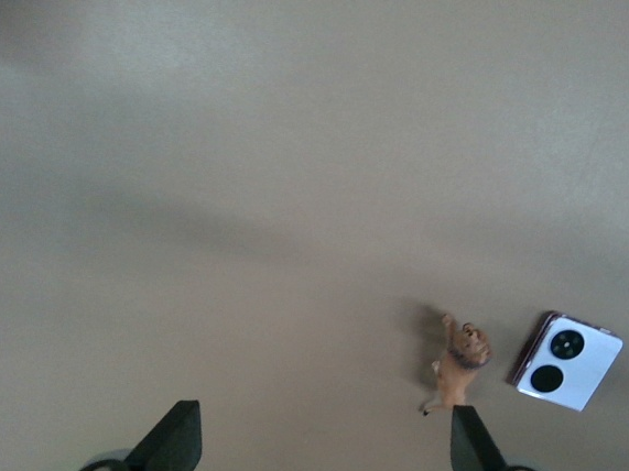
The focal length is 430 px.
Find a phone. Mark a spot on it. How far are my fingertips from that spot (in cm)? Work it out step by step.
Where the fingertips would meet: at (326, 430), depth ~ 16.4 cm
Phone: at (568, 352), depth ~ 40.0 cm
Ahead = object depth - fingertip depth = 40.0 - 16.4 = 23.6 cm
Right of the fingertips ~ 21.3 cm
Down from the fingertips ~ 1.7 cm
Total distance = sqrt(ahead**2 + right**2 + down**2) = sqrt(23.6**2 + 21.3**2 + 1.7**2) = 31.8 cm
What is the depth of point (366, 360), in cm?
43.0
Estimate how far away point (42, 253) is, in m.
0.407
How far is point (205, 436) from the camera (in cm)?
46.4
